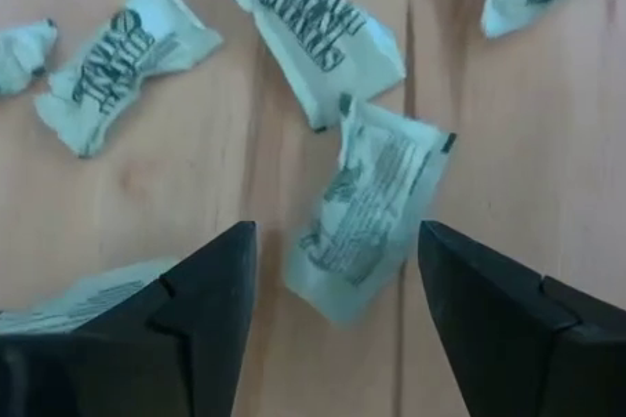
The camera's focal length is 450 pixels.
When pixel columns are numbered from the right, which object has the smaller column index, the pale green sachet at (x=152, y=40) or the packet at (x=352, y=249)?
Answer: the packet
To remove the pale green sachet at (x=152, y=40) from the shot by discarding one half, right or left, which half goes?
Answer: left
